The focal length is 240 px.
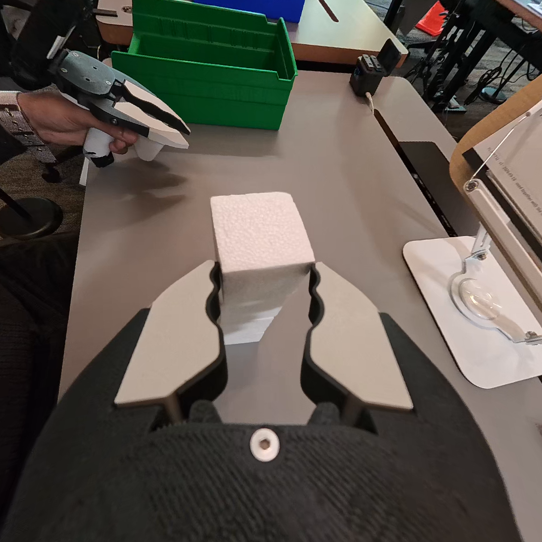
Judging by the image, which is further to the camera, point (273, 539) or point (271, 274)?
point (271, 274)

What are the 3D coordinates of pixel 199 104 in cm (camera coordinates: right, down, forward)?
(-12.7, -29.3, 43.2)

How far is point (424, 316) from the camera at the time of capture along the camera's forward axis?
13.81 inches

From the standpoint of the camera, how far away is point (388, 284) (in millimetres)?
367

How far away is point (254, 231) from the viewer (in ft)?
0.42

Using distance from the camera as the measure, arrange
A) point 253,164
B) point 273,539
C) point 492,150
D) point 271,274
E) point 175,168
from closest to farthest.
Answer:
point 273,539
point 271,274
point 492,150
point 175,168
point 253,164

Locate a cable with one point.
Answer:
[371, 101]

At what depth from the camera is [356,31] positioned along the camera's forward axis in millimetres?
695

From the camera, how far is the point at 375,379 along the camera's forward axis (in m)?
0.07

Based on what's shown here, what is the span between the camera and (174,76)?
38.8 centimetres

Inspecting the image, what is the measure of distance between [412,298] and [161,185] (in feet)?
1.39

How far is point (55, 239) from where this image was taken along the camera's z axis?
413mm

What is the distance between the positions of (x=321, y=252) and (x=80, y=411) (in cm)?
34.5

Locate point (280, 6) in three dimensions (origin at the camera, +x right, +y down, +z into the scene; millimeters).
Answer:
(23, -655, 619)

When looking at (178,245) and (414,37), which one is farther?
(414,37)

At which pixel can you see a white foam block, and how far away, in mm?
[258, 232], 129 mm

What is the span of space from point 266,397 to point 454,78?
9.005 feet

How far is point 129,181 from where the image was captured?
376 mm

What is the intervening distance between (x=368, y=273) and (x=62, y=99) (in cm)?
45.0

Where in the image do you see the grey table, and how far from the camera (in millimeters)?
[352, 176], 469 millimeters
